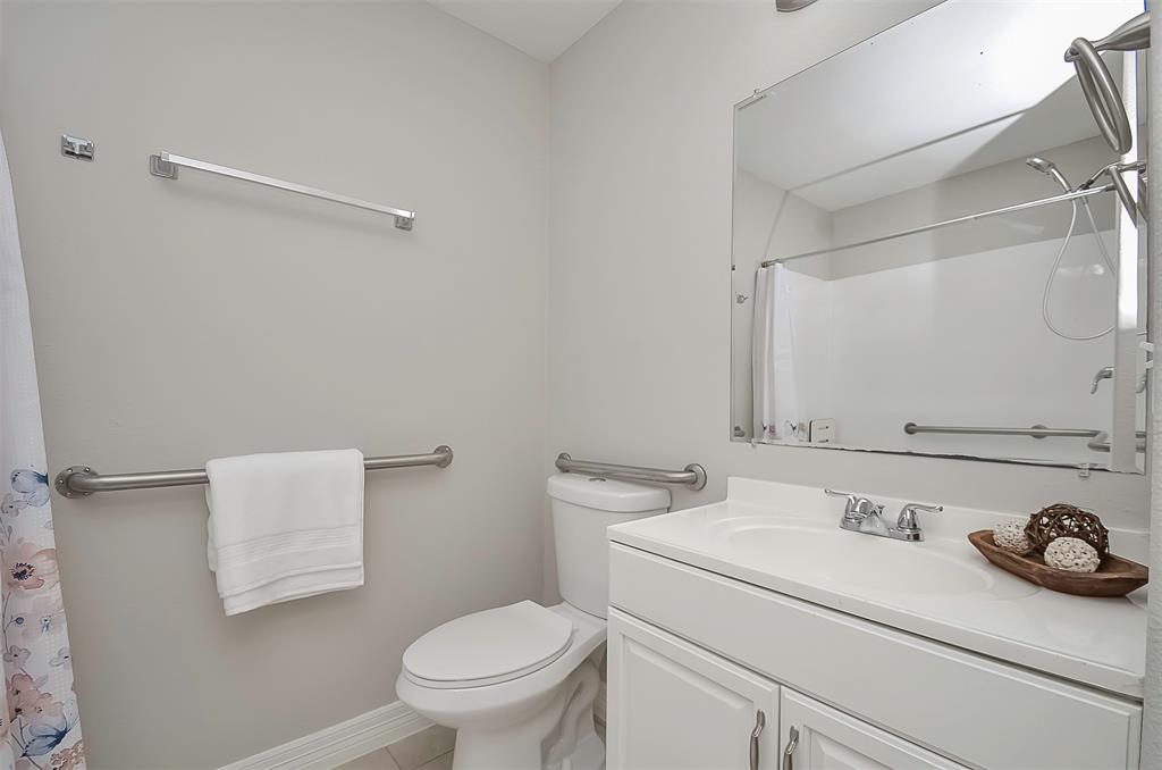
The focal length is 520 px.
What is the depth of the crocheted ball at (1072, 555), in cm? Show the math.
Edge pixels: (1044, 552), (1101, 561)
Actual size ~ 8.3 cm
Size in pixels = sqrt((1101 - 1044)**2 + (561 - 552)**2) = 58 px
Distance = focal length * actual size / size in pixels = 520 * 8.3 / 58 = 74.4 cm
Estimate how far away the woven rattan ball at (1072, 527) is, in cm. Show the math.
Edge pixels: (1025, 528), (1108, 532)
Actual size ~ 12.7 cm
Size in pixels = sqrt((1108 - 1025)**2 + (532 - 528)**2) = 83 px
Distance = focal length * actual size / size in pixels = 520 * 12.7 / 83 = 79.6 cm
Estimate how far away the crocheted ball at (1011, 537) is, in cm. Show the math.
Edge pixels: (992, 538), (1028, 538)
Actual size ~ 5.8 cm
Size in pixels = 1028 - 992 = 36 px
Distance = focal length * actual size / size in pixels = 520 * 5.8 / 36 = 83.8 cm
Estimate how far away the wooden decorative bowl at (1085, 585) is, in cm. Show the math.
Edge pixels: (968, 540), (1149, 576)
Actual size ~ 26.1 cm
Size in pixels = sqrt((1149 - 968)**2 + (576 - 540)**2) = 185 px
Distance = focal length * actual size / size in pixels = 520 * 26.1 / 185 = 73.4 cm
